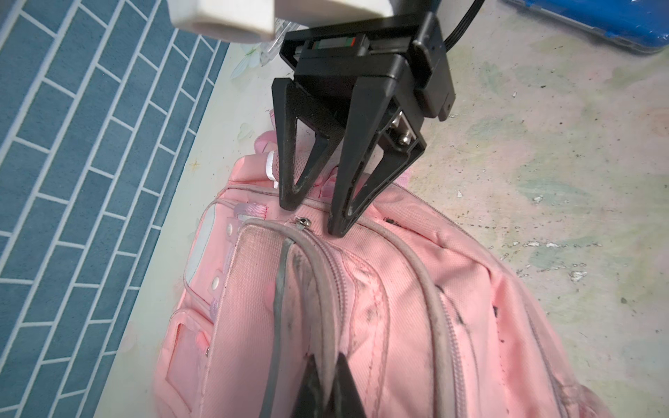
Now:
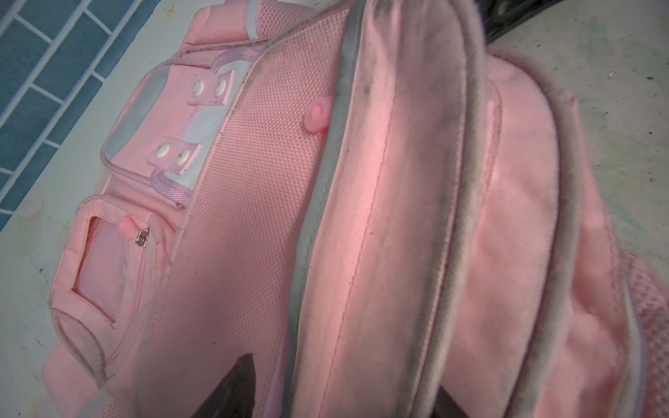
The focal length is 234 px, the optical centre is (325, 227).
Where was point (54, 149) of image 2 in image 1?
[136, 291]
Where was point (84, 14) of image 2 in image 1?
[143, 190]
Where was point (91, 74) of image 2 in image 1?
[152, 227]
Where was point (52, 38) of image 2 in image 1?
[127, 214]
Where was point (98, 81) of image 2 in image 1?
[157, 229]
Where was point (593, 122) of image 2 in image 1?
[516, 130]
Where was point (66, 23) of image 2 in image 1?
[133, 201]
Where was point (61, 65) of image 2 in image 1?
[133, 230]
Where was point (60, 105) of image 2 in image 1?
[135, 257]
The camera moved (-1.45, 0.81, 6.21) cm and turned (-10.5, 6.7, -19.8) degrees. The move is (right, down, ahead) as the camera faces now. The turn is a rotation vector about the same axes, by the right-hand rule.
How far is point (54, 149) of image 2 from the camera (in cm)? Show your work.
Same point in image 1: (136, 291)
Lens distortion: small
Without the rotation = (136, 291) rotated by (10.5, -6.7, 19.8) degrees = (83, 173)
Disparity in x = 83 - 54 = 29 px
Pixels from centre = 83 - 325 = -242 px
Depth = (focal length · move right - pixels from centre · move ahead) / disparity = (234 · (-1.45) - (-242) · 6.21) / 29 = (-339.3 - (-1502.82)) / 29 = 1163.52 / 29 = 40.1 cm
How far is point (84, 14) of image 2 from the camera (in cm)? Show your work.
Same point in image 1: (143, 190)
Lens distortion: small, but non-square pixels can throw off triangulation
Estimated depth ≈ 34.7 cm
